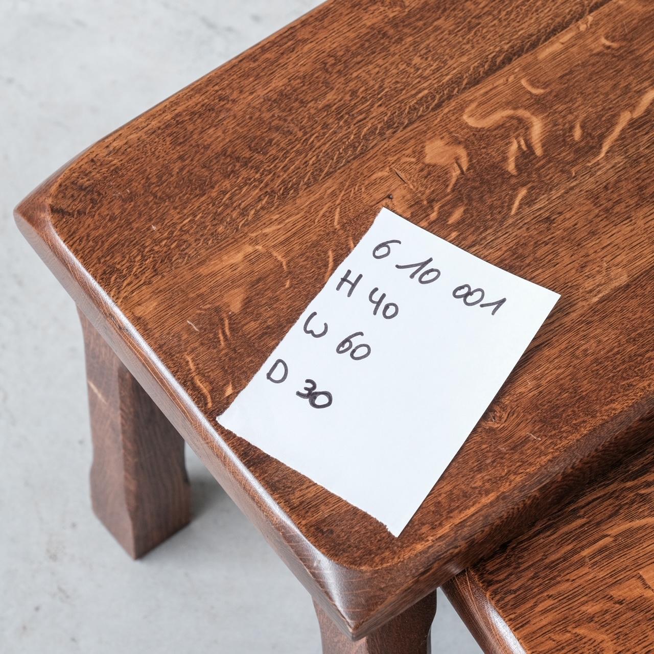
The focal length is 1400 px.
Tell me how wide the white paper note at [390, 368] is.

about 9.8 cm

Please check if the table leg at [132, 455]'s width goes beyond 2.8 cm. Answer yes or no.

yes

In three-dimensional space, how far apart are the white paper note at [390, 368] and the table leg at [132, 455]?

about 29.4 cm

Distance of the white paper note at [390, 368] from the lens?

about 67.5 cm

